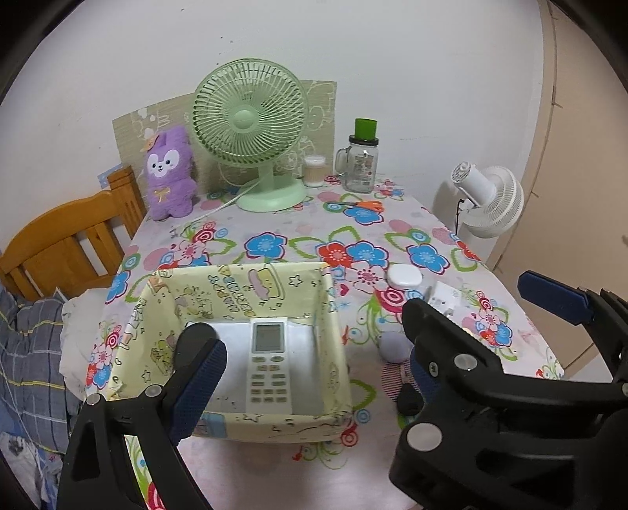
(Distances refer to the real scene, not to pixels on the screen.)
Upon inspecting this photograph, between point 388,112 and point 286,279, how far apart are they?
631mm

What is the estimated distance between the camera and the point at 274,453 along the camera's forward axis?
18.6 centimetres

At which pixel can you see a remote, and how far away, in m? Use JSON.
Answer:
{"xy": [269, 365], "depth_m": 0.228}

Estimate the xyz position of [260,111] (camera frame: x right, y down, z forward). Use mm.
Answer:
(-92, -268, 324)

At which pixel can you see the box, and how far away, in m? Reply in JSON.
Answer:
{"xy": [240, 298], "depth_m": 0.254}

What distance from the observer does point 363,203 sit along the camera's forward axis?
0.535 metres

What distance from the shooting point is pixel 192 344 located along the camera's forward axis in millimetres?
243

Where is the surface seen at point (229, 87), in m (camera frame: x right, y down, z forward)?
(-0.143, -0.308, 0.289)

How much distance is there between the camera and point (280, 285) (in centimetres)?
24.6

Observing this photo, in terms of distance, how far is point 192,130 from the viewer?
34.6 cm

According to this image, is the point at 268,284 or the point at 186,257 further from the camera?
the point at 186,257

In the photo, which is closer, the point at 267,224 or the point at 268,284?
the point at 268,284

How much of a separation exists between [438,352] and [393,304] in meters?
0.261

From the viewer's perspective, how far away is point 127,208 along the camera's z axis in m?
0.485

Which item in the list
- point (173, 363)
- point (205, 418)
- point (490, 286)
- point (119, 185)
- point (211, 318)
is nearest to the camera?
point (205, 418)

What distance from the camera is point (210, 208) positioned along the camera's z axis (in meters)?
0.524

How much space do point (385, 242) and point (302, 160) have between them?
0.326m

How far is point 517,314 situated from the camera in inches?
11.94

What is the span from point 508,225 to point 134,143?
3.702ft
